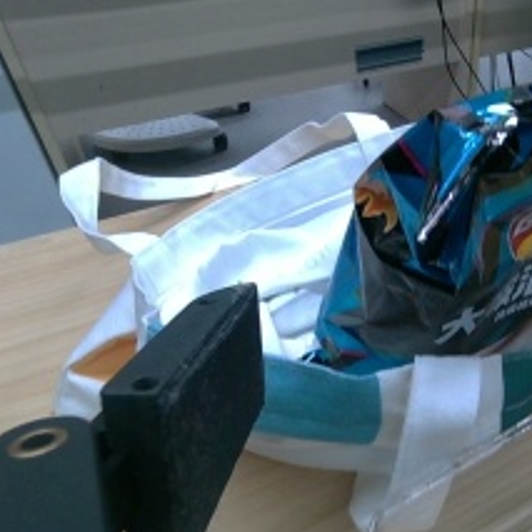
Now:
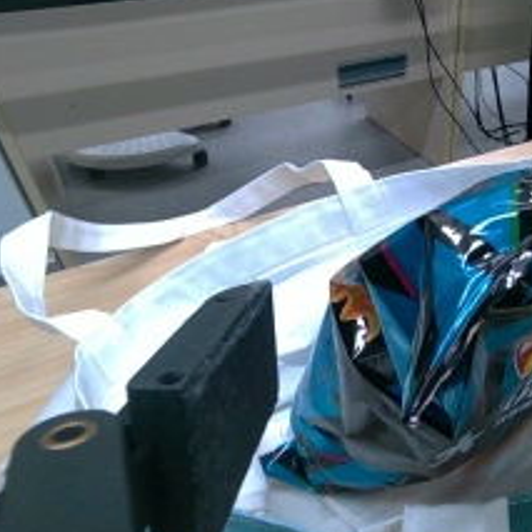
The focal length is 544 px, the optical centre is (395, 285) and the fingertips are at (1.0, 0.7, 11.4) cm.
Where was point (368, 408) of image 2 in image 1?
[386, 288]
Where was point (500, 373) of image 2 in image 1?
[496, 246]
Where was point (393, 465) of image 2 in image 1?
[406, 347]
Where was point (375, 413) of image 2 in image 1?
[391, 294]
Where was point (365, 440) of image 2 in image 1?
[384, 325]
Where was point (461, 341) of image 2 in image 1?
[460, 185]
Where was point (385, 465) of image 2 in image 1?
[400, 349]
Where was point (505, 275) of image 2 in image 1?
[494, 135]
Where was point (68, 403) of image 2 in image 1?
[125, 311]
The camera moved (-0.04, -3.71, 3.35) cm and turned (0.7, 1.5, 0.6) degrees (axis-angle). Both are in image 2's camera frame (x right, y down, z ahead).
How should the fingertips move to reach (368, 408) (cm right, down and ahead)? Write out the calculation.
In image 1: (386, 288)
Lens distortion: small
With the camera's turn undone = (386, 288) rotated by (-0.7, -1.5, -0.6) degrees = (372, 295)
Disparity in y = 295 − 408 = -113 px
Pixels from centre = 295 − 285 = 10 px
Depth = (focal length × move down − pixels from centre × move ahead) / disparity = (544 × (-3.71) − 10 × 3.35) / (-113) = (-2018.24 − 33.5) / (-113) = -2051.74 / (-113) = 18.2 cm
Right of the camera = (x − centre x) × depth / focal length = (368 − 395) × 18.2 / 544 = -0.9 cm
Down from the camera = (y − centre y) × depth / focal length = (408 − 285) × 18.2 / 544 = 4.1 cm
Offset = (right, down, depth) − fingertips = (-0.9, 4.1, 18.2) − (1.0, 0.7, 11.4) = (-1.9, 3.4, 6.8) cm
Between the fingers? no
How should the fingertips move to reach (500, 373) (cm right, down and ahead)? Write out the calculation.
In image 1: (496, 246)
Lens distortion: small
With the camera's turn undone = (496, 246) rotated by (-0.7, -1.5, -0.6) degrees = (481, 252)
Disparity in y = 252 − 373 = -121 px
Pixels from centre = 252 − 285 = -33 px
Depth = (focal length × move down − pixels from centre × move ahead) / disparity = (544 × (-3.71) − (-33) × 3.35) / (-121) = (-2018.24 − (-110.55)) / (-121) = -1907.69 / (-121) = 15.8 cm
Right of the camera = (x − centre x) × depth / focal length = (500 − 395) × 15.8 / 544 = 3.0 cm
Down from the camera = (y − centre y) × depth / focal length = (373 − 285) × 15.8 / 544 = 2.6 cm
Offset = (right, down, depth) − fingertips = (3.0, 2.6, 15.8) − (1.0, 0.7, 11.4) = (2.0, 1.9, 4.4) cm
Between the fingers? no
